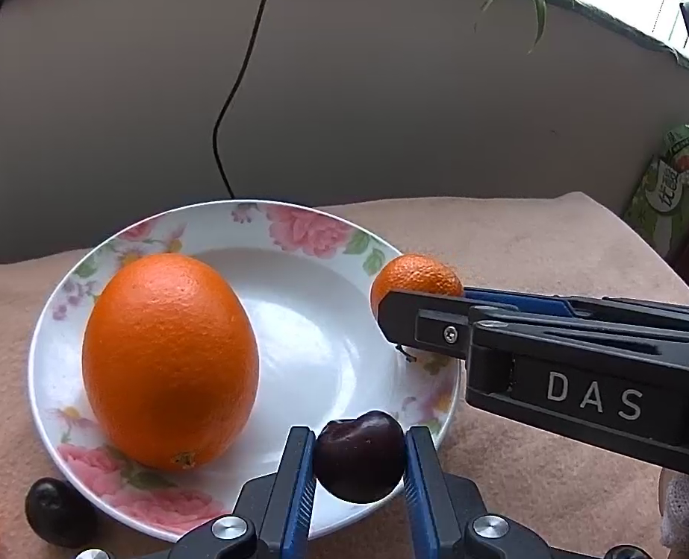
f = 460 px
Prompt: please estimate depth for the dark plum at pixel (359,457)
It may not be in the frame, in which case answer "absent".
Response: Measured from the camera, the dark plum at pixel (359,457) is 10.4 cm away.

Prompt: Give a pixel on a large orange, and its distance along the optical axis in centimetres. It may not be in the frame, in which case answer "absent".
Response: (169,361), 12.6 cm

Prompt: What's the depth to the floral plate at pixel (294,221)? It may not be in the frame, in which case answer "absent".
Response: The distance from the camera to the floral plate at pixel (294,221) is 24.1 cm.

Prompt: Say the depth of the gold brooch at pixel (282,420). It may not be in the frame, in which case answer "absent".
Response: absent

